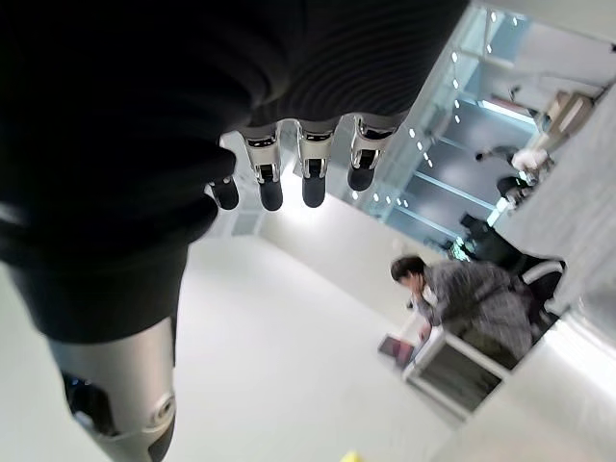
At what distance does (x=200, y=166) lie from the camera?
0.231 ft

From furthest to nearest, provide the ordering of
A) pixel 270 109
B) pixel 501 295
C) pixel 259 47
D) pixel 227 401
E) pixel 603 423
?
pixel 501 295 → pixel 227 401 → pixel 603 423 → pixel 270 109 → pixel 259 47

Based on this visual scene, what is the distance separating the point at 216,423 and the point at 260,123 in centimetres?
134.1

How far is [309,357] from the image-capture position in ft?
5.75

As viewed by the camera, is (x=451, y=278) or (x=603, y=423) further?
(x=451, y=278)

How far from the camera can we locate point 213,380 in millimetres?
1384

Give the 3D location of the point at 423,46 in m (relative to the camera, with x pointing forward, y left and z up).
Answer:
(0.081, -0.035, 0.053)

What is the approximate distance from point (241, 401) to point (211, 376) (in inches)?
7.19

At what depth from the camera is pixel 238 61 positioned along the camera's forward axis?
0.201 feet

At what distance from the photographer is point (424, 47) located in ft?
0.27

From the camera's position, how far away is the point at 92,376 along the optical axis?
0.17 m

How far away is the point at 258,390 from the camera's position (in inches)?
55.78

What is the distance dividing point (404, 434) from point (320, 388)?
45.5 cm

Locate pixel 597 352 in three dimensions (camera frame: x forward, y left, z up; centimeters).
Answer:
(36.7, -37.3, -13.0)

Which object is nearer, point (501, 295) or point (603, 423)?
point (603, 423)

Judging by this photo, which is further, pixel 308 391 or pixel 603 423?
pixel 308 391

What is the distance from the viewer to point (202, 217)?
0.08m

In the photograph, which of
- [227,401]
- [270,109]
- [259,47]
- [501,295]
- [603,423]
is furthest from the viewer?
[501,295]

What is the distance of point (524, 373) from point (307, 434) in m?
1.05

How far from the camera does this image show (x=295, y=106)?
0.10 meters

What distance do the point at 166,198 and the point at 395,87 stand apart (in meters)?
0.08

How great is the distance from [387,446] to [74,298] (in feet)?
5.48

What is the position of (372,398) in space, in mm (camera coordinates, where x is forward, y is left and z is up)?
(1639, -434, -820)
